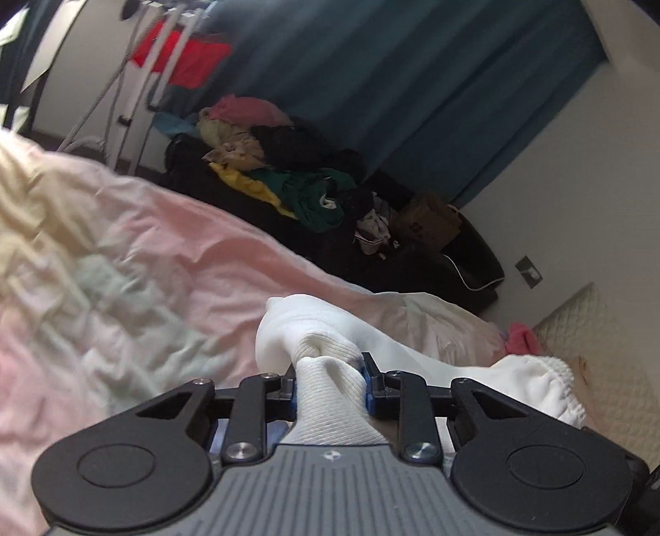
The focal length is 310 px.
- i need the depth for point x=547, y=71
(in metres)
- approximately 1.177 metres
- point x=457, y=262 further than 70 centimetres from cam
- yep
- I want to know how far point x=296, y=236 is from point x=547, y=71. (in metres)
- approximately 1.807 metres
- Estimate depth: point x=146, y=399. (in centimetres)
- approximately 26.4 centimetres
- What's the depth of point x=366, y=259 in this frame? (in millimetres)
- approximately 1264 millimetres
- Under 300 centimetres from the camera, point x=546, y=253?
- yep
